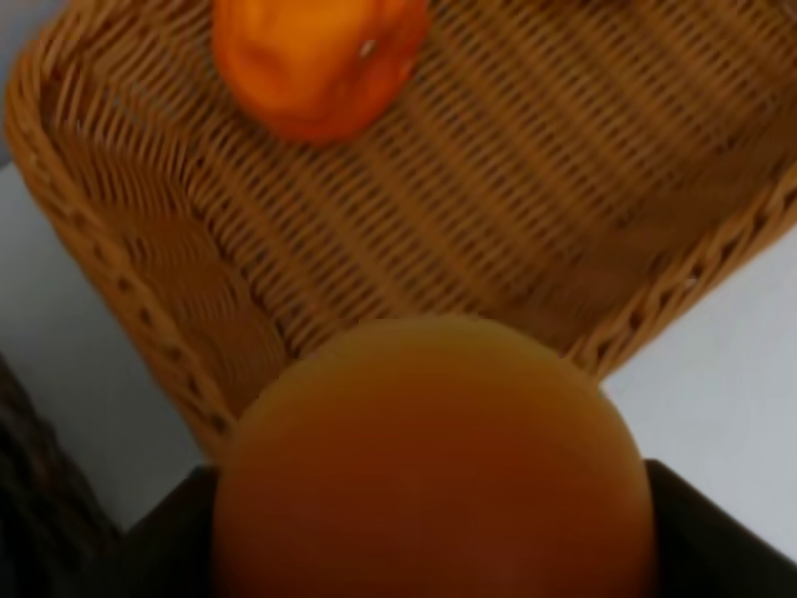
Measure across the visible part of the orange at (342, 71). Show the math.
Physical size ~ 6.7 cm
Edges: (219, 71), (410, 71)
Apparent size = 410 - 219 = 191 px
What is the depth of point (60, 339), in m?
0.293
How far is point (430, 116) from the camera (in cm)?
28.8
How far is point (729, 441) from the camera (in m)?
0.265
